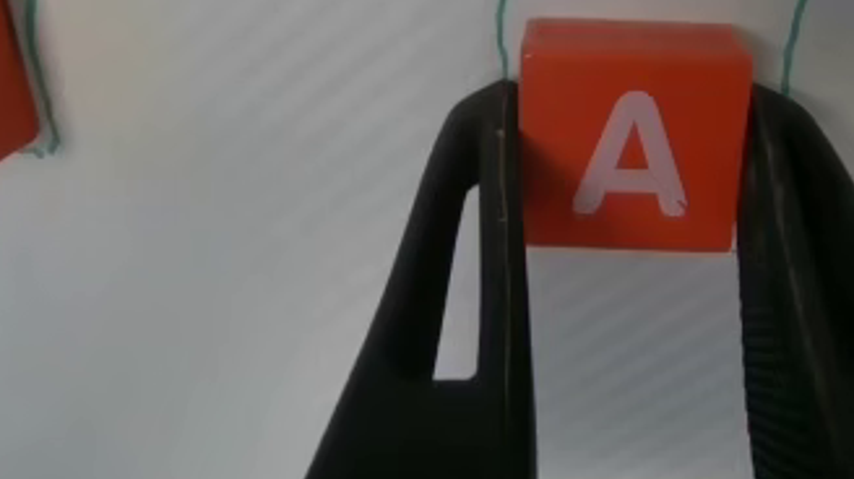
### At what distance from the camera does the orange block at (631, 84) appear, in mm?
106

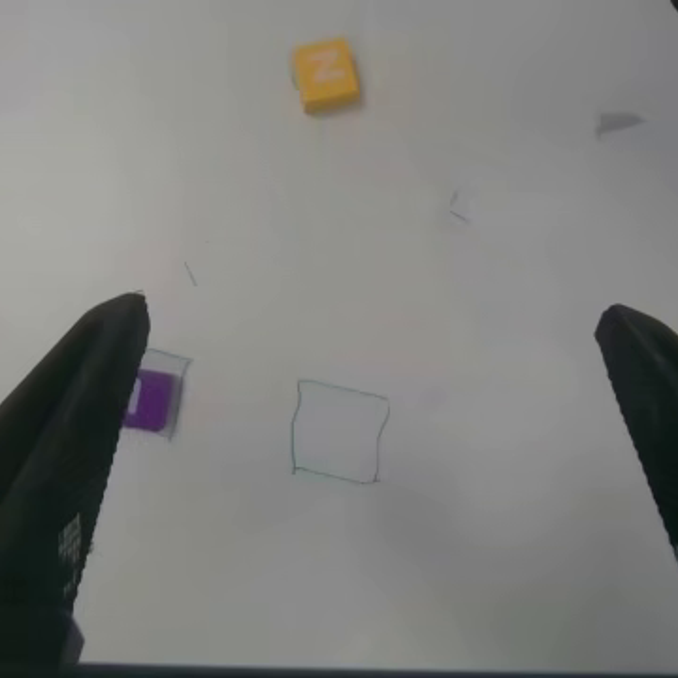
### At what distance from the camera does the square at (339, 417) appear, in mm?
328

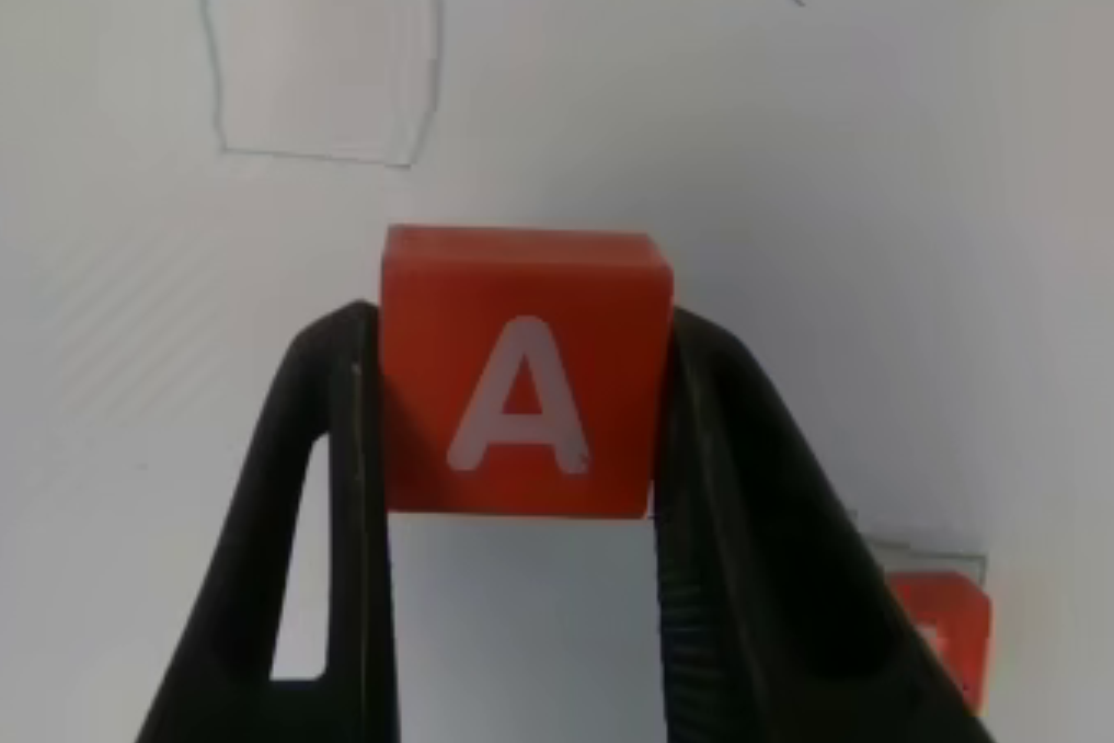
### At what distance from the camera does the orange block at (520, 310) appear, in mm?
107

